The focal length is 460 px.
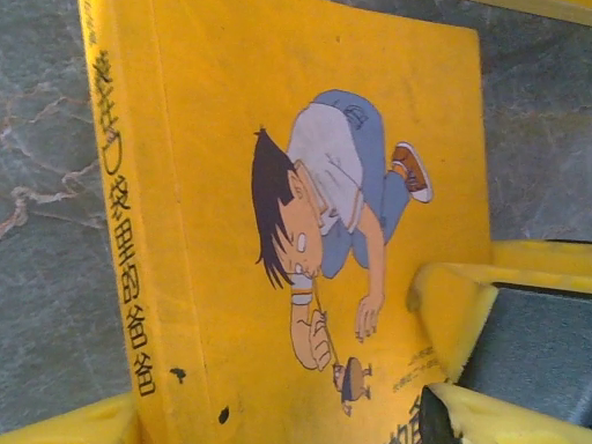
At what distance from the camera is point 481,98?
0.610 ft

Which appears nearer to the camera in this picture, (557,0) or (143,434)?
(143,434)

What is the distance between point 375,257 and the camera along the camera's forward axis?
14.7cm

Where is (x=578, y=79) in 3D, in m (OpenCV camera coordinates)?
(0.141, -0.071, 0.227)

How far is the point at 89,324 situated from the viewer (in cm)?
12.1

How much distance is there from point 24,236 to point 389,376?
0.371 ft

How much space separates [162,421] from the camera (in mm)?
78

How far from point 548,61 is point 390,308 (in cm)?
15.2

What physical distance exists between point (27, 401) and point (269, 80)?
0.104 metres

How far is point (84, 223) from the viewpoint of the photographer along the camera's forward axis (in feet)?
0.400

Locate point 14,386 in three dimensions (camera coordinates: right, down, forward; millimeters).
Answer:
(-71, 42, 113)

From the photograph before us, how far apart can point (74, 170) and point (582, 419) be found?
146 millimetres

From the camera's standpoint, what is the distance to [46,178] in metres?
0.118

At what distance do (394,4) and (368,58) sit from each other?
38 millimetres

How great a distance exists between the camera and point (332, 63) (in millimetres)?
143

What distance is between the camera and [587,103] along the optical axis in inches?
9.06

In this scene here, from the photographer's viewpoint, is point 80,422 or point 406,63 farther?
point 406,63

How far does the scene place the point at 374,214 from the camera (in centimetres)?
14.9

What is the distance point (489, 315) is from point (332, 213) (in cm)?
5.2

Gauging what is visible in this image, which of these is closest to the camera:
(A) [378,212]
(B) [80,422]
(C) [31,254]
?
(B) [80,422]

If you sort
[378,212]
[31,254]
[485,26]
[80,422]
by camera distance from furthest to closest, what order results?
[485,26], [378,212], [31,254], [80,422]

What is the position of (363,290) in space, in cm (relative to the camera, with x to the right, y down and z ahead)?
(2.1, 2.2, 14.1)

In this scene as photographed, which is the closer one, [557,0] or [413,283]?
[413,283]
